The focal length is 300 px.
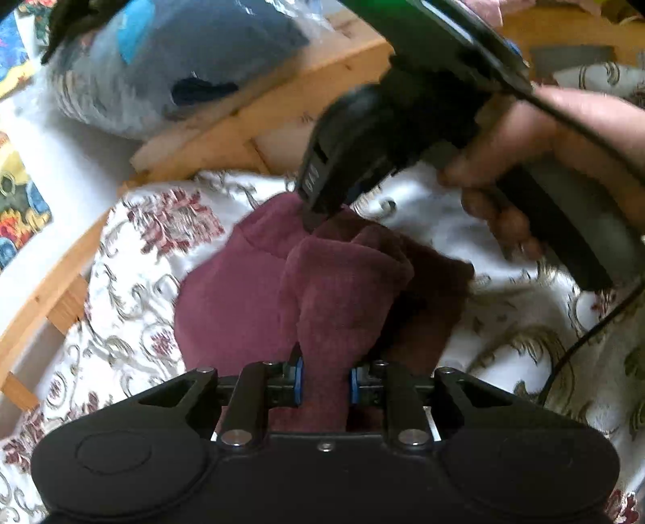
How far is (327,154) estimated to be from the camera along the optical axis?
0.397ft

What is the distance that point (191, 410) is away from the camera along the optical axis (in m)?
0.07

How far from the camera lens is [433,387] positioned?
91 mm

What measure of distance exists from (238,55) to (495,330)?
0.39 meters

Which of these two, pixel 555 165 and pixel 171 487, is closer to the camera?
pixel 171 487

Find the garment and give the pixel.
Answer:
(258, 306)

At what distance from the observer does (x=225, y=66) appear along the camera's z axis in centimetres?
29.4

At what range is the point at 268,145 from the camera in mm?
464

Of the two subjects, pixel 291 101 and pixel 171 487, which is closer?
pixel 171 487

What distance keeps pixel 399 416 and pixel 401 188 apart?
0.22m

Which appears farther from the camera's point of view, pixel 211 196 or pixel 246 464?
pixel 211 196

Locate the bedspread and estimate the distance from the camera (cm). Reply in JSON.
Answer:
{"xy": [133, 282], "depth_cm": 38.5}

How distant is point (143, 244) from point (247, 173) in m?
0.20

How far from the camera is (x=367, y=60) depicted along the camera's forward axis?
1.005 ft

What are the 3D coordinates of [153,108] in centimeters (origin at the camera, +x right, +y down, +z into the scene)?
(-27.9, -27.1, 36.8)

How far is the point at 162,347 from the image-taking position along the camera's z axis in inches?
13.03

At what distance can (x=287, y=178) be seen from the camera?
16.38 inches

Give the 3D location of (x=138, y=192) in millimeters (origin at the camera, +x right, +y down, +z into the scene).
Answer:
(-346, -155, 460)

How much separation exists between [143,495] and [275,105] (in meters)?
0.46
